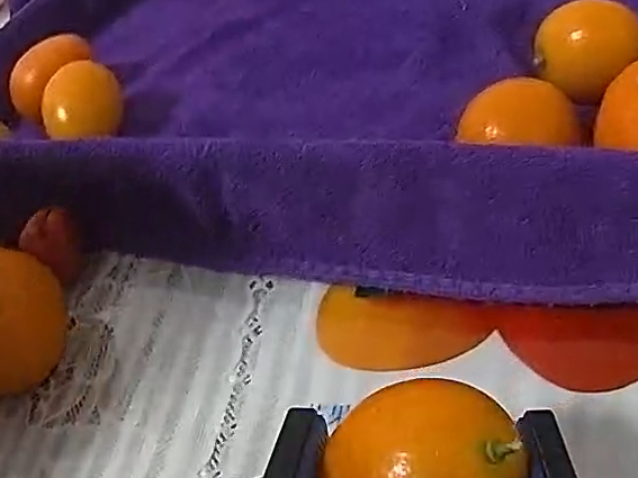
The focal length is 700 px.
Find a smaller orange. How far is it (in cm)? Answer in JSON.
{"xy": [521, 109], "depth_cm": 16.6}
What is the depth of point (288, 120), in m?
0.23
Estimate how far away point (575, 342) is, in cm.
15.3
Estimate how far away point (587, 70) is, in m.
0.19
